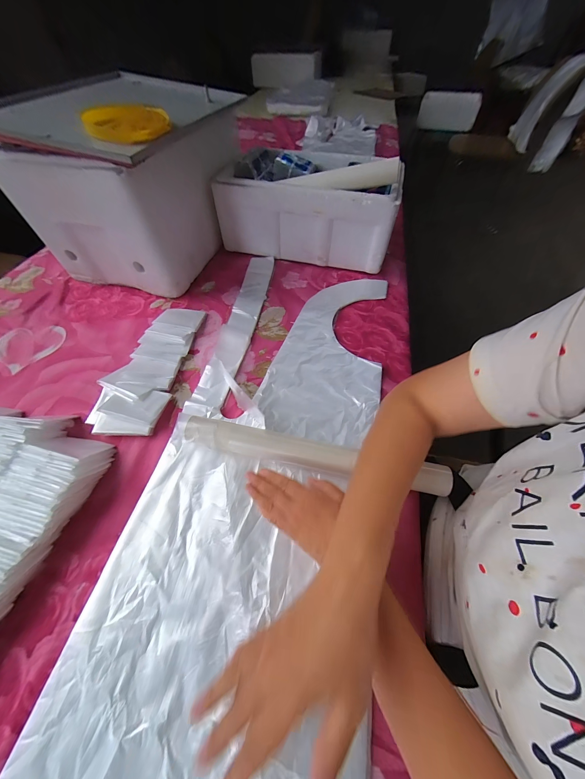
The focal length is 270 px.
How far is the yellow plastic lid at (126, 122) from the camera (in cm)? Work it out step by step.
Edges: (82, 124), (172, 124)
Physical size ~ 14.5 cm
Apparent size = 172 - 82 = 90 px
Depth = focal length * physical size / apparent size = 270 * 14.5 / 90 = 43.5 cm
